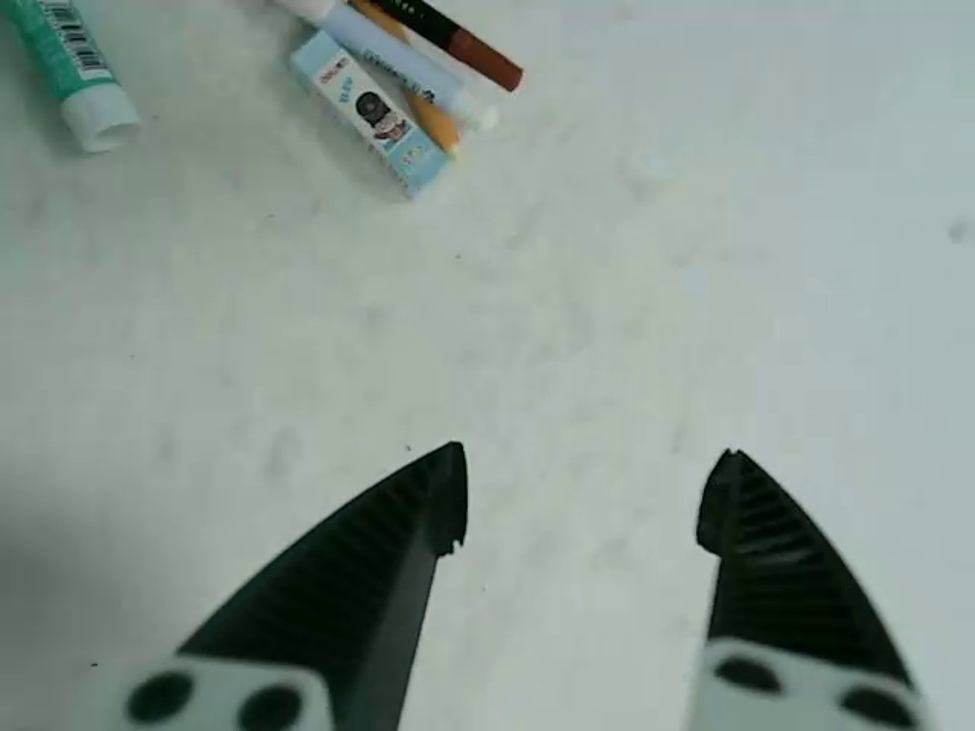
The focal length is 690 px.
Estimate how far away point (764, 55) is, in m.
0.304
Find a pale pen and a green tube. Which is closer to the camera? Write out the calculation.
Pale pen: pixel (399, 64), depth ≈ 25.3 cm
Green tube: pixel (69, 69), depth ≈ 21.2 cm
Comparison: 21.2 < 25.3
Closer: green tube
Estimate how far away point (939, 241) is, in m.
0.335
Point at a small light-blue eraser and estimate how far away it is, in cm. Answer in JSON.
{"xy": [369, 111], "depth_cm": 24.4}
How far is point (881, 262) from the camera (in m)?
0.325
